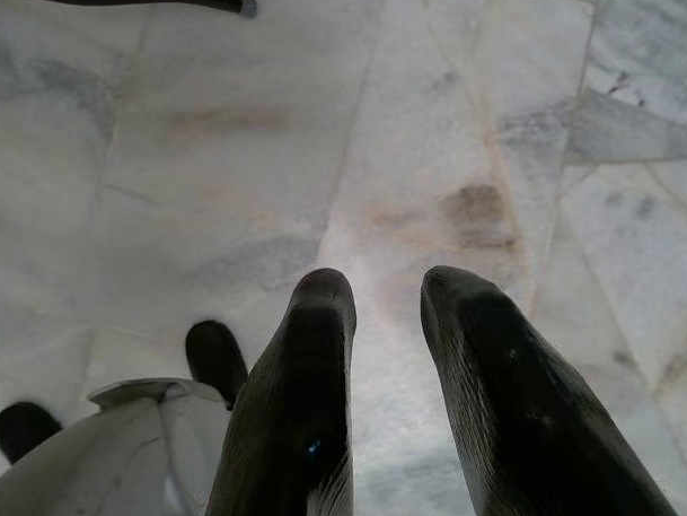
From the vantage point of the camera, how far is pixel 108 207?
2.141ft

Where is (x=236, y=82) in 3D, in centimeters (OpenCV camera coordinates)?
(-16.0, -26.1, 67.4)

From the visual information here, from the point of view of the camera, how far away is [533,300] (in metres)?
0.682

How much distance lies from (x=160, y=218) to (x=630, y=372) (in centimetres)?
73.2

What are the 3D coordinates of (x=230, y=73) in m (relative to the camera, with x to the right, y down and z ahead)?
(-0.169, -0.275, 0.675)

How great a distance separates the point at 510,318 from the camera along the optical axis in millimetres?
71

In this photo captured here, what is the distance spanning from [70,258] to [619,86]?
86.8cm

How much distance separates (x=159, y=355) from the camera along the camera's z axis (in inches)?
25.38

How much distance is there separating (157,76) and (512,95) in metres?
0.538

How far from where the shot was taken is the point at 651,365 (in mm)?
693

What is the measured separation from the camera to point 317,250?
664mm

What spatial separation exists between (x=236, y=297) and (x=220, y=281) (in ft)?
0.105

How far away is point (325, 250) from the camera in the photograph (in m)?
0.665

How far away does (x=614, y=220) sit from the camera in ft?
2.288

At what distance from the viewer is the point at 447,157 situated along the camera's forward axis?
0.684 metres

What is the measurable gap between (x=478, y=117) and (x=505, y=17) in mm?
174

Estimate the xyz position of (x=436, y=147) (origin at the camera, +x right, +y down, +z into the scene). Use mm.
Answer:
(138, -166, 684)

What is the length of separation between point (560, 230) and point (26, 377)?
2.621ft
